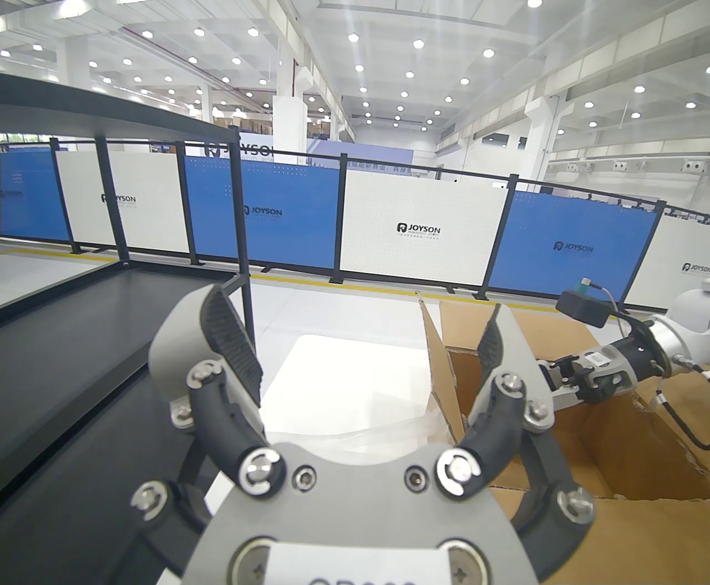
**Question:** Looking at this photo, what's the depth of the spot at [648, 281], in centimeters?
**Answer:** 246.5 centimeters or so.

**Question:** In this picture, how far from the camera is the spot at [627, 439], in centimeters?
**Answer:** I'd say 37.4 centimeters.

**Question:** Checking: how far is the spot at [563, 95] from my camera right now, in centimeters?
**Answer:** Looks like 406.6 centimeters.

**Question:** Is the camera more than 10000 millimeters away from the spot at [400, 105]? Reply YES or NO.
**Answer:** NO

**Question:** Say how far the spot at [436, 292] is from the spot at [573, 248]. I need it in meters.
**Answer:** Just about 1.332 meters.

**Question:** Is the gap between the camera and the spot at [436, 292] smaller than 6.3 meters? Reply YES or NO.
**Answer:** YES

